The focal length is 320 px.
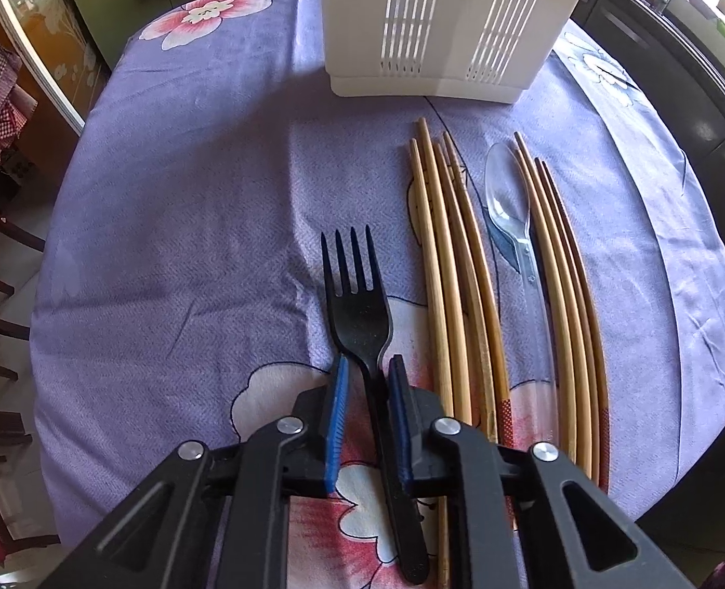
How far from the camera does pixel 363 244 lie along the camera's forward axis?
0.144 metres

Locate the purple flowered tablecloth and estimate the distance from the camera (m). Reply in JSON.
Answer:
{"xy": [187, 218], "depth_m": 0.144}

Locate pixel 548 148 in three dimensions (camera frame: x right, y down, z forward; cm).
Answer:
(12.1, -9.5, 16.7)

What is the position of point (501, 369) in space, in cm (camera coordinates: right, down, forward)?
(5.9, 3.3, 12.6)

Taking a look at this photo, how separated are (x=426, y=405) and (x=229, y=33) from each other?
0.318 m

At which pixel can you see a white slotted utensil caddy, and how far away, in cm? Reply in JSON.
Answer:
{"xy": [447, 25], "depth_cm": 11.6}

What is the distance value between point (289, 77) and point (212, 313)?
6.25 inches

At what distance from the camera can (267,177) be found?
0.151 metres

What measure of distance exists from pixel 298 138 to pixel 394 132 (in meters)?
0.054

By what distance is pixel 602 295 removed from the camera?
142mm

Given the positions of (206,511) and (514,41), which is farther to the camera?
(514,41)

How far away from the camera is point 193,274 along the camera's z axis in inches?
5.36

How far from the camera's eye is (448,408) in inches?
4.79

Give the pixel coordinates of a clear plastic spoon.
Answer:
(507, 197)

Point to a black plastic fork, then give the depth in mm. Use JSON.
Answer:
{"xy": [356, 306], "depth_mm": 133}

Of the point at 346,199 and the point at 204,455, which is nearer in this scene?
the point at 204,455

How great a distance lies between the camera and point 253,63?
0.588 feet

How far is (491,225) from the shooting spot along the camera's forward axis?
5.85 inches

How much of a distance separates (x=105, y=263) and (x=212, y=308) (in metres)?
0.080

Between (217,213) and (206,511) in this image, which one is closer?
(206,511)

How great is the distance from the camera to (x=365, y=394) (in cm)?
12.5
